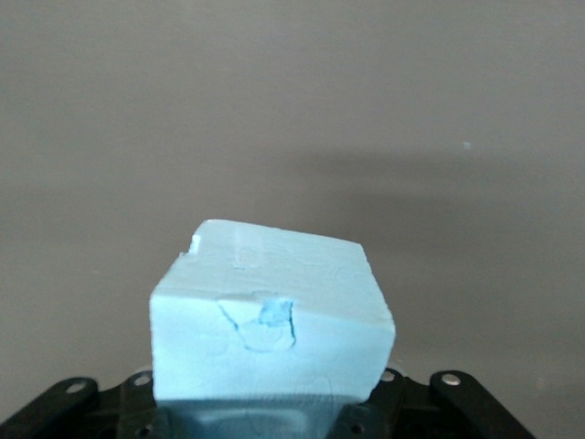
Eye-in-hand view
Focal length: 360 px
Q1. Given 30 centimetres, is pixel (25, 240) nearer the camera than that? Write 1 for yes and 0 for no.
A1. 0

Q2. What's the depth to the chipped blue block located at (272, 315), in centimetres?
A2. Looks like 8.7 centimetres.

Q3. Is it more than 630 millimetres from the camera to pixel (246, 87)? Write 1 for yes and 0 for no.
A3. 0

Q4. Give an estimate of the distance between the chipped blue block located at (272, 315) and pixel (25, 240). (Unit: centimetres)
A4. Best guess: 56.9 centimetres.

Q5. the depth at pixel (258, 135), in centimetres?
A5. It's 44.5 centimetres away.

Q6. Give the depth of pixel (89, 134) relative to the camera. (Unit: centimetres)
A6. The depth is 44.5 centimetres.

